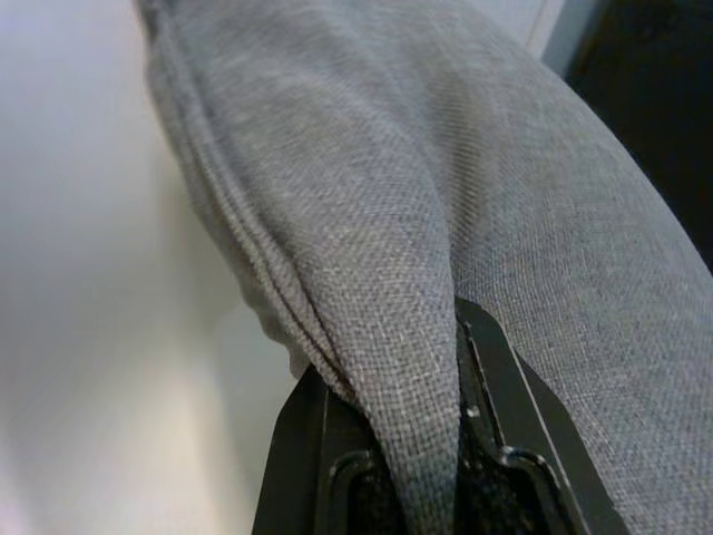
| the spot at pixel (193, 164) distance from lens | 9.8 cm |
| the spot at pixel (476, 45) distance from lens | 14.3 cm |
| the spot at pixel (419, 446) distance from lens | 6.1 cm |
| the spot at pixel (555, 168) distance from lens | 12.2 cm |
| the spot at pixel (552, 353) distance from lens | 9.5 cm |
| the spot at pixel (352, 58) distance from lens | 11.9 cm |
